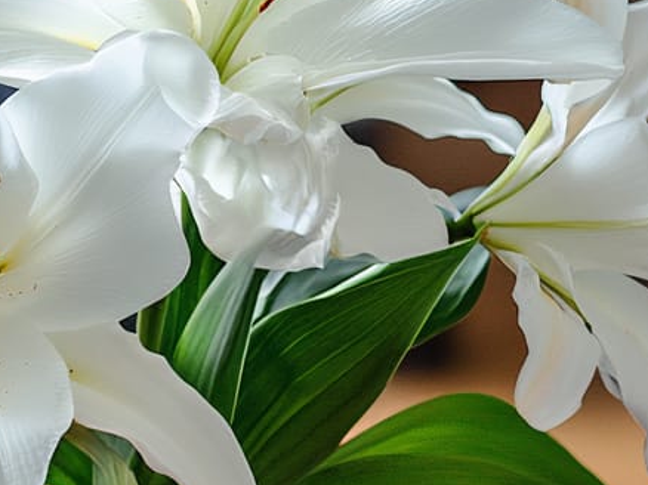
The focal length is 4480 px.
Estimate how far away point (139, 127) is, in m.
1.15
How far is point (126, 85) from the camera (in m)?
1.15
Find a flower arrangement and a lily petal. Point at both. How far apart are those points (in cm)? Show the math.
Flower arrangement: pixel (141, 224), depth ~ 115.1 cm
Lily petal: pixel (449, 34), depth ~ 117.7 cm
Offset across the image ~ 9.6 cm
Depth offset = 117.7 - 115.1 = 2.6 cm
Straight-line distance = sqrt(offset across the image**2 + depth offset**2) = sqrt(9.6**2 + 2.6**2) = 9.9 cm
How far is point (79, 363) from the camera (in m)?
1.17
